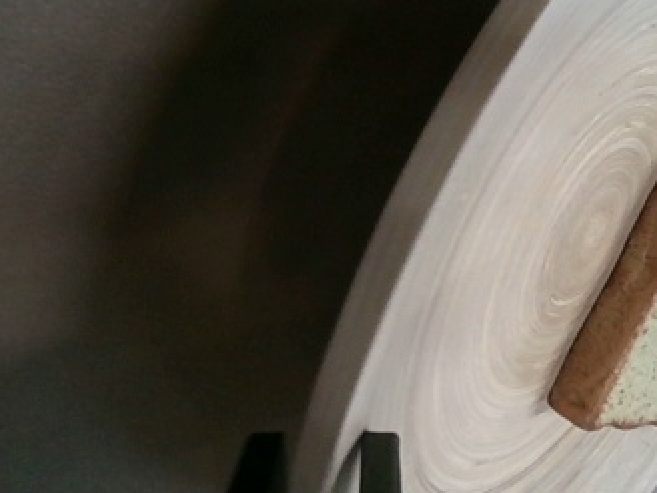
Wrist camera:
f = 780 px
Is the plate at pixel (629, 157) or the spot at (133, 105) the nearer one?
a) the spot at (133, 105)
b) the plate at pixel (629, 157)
a) the spot at (133, 105)
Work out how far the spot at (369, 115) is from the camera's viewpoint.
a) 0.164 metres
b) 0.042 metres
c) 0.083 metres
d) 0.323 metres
a) 0.164 metres
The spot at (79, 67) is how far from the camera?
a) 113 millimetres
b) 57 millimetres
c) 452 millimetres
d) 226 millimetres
a) 113 millimetres
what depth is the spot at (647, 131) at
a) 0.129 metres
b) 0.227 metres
b) 0.227 metres
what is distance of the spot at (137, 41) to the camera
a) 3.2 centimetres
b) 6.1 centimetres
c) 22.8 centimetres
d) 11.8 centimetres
d) 11.8 centimetres
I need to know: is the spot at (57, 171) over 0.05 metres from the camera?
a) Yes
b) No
a) Yes
